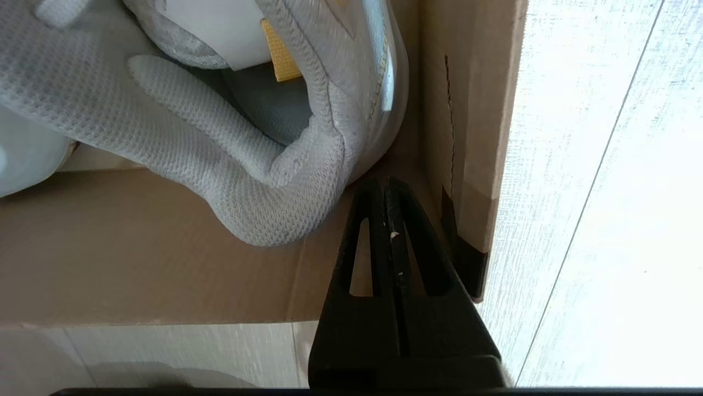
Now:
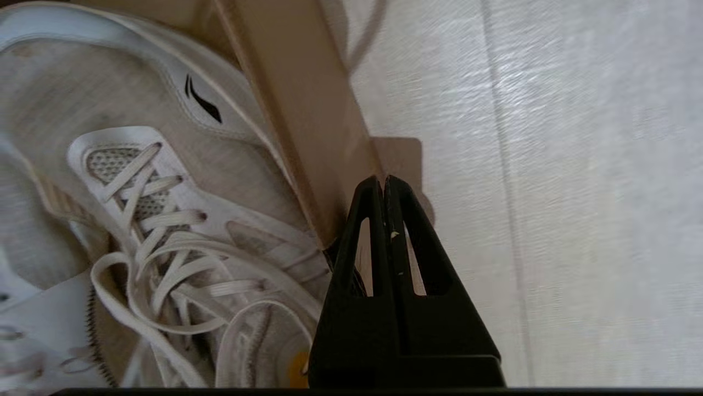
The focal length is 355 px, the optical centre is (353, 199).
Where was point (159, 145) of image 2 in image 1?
out of view
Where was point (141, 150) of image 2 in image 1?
out of view
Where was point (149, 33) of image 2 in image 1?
out of view
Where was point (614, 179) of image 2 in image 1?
out of view
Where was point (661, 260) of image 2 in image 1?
out of view
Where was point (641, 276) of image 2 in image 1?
out of view
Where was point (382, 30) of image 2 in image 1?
out of view
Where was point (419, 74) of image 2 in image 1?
out of view
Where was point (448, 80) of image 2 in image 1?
out of view
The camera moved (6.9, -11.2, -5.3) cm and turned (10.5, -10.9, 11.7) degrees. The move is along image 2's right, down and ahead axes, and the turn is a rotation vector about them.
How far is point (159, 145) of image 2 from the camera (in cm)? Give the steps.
Match in image 1: out of view, so can't triangulate
Depth by eye ≈ 18.8 cm
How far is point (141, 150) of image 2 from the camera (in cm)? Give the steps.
Match in image 1: out of view, so can't triangulate
Depth by eye ≈ 18.8 cm
